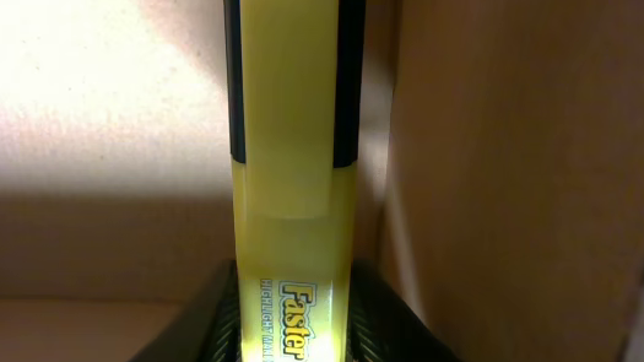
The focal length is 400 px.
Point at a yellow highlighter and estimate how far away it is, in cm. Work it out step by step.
Position in the image: (283, 136)
Endpoints: (232, 169), (356, 169)
Size in pixels = 356 - 232 = 124 px
True size: about 2.3 cm
Depth = focal length * true size / size in pixels = 400 * 2.3 / 124 = 7.4 cm
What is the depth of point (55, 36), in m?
0.13
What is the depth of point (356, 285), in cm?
7.8
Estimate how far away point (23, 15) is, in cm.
12.7
